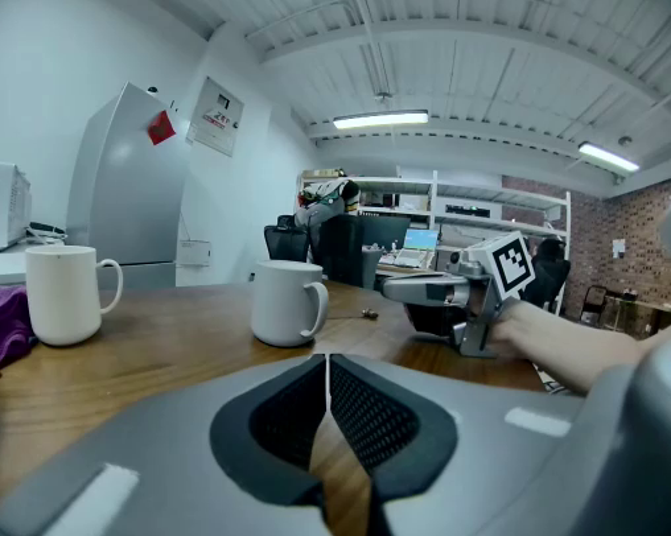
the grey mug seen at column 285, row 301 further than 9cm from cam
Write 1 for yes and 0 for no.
1

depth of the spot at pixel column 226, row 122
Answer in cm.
I'd say 134.8cm.

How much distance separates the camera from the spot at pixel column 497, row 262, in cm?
18.3cm or so.

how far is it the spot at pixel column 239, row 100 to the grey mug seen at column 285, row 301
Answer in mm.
Close to 2127mm.

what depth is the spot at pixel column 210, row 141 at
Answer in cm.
Somewhere near 127.4cm.

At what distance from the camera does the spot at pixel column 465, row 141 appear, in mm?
2270mm, roughly.

